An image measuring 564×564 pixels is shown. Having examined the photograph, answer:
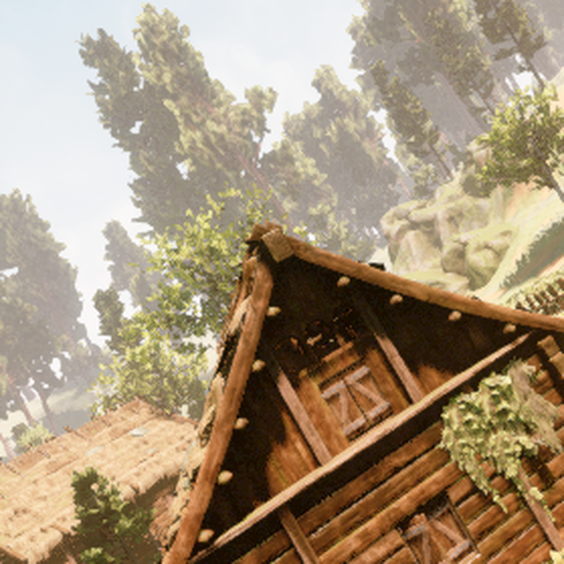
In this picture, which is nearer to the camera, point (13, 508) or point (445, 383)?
point (445, 383)

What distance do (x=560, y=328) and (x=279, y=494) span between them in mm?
6282

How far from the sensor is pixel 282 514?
11204mm

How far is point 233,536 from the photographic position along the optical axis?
1099 centimetres

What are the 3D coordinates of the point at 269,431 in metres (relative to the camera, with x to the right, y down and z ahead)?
(-0.11, 2.67, 11.90)

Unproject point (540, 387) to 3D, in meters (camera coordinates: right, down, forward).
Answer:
(5.18, 2.08, 12.27)

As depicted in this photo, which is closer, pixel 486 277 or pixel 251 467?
pixel 251 467

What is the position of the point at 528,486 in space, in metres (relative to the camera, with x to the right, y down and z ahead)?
(4.70, 3.84, 11.76)

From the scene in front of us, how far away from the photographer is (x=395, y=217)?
2991 inches

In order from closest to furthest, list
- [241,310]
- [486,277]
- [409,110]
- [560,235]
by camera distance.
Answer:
[241,310] < [560,235] < [486,277] < [409,110]

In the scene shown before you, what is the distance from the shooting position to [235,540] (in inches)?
438

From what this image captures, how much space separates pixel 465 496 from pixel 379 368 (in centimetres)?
281

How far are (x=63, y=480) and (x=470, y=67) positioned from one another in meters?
57.4

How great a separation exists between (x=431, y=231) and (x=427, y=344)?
2305 inches

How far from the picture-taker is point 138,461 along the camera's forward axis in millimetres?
36869

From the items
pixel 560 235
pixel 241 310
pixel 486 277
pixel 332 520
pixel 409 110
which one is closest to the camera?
pixel 332 520

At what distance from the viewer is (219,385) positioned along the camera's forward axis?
11.8 m

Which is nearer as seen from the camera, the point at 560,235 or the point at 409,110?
the point at 560,235

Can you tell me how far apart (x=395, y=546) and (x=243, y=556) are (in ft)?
8.57

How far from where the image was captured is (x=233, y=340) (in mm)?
12424

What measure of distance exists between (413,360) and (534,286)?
2716 cm

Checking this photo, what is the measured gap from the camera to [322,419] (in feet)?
39.5

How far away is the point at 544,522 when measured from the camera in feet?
38.2
